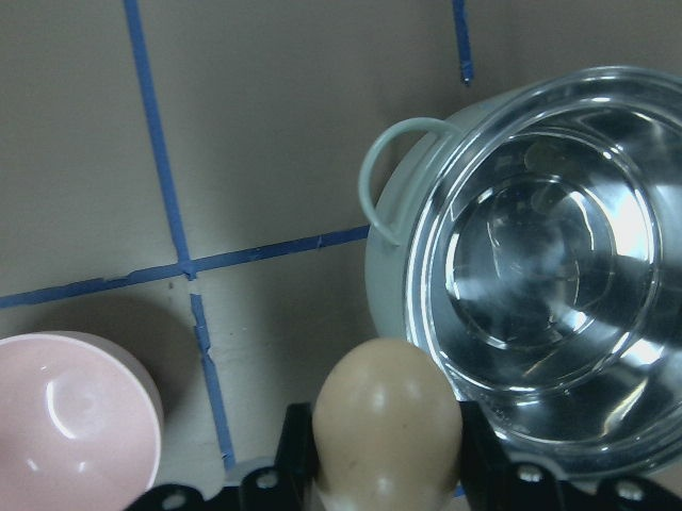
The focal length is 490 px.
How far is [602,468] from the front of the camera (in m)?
0.292

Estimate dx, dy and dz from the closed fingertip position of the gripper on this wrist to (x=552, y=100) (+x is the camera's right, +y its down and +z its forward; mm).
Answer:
(95, -138, 94)

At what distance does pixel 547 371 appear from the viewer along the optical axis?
36.1 centimetres

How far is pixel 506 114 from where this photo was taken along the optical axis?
0.820 feet

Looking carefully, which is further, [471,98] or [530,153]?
[471,98]

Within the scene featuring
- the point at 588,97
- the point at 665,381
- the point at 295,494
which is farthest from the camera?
the point at 665,381

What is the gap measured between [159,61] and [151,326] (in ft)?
0.642

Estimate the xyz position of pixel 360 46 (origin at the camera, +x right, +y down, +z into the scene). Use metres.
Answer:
(0.011, -0.156, 0.369)

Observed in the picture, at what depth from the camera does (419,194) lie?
10.29 inches

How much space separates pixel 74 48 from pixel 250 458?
0.334m

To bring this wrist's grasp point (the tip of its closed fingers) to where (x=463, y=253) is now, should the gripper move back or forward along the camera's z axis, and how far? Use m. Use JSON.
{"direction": "forward", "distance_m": 0.197}

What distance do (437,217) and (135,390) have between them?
250 mm

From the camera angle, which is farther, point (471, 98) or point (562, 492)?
point (471, 98)

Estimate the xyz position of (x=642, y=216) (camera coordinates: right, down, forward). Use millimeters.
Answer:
(205, -26, 341)

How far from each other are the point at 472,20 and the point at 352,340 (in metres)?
0.265

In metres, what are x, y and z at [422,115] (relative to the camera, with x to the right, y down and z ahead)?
(0.059, -0.107, 0.380)

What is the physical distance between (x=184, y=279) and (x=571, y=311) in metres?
0.293

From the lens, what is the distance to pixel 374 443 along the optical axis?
13.6 centimetres

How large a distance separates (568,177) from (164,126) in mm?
291

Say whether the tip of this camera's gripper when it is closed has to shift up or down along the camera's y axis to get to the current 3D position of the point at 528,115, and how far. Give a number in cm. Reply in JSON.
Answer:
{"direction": "up", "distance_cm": 13.0}

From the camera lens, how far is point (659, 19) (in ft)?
1.289

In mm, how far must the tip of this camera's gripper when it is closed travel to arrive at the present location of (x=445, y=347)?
199

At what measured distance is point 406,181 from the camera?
28.4 cm

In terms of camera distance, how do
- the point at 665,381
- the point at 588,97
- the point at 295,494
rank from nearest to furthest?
the point at 295,494 → the point at 588,97 → the point at 665,381

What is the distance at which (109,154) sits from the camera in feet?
1.174

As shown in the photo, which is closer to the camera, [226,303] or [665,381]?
[665,381]

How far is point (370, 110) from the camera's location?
375 millimetres
